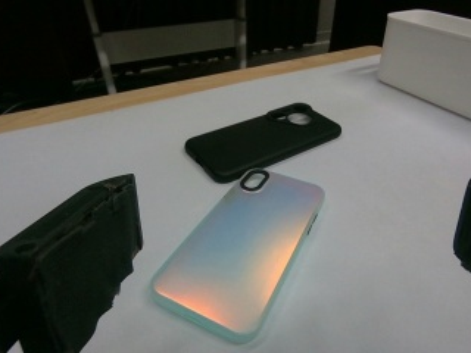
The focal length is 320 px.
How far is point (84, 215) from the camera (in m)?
0.068
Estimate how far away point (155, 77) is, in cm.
200.8
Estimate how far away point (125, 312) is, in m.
0.188
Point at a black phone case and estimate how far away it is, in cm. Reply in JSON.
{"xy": [265, 138], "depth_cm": 33.3}
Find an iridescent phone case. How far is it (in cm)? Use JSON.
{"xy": [243, 255], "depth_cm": 22.1}
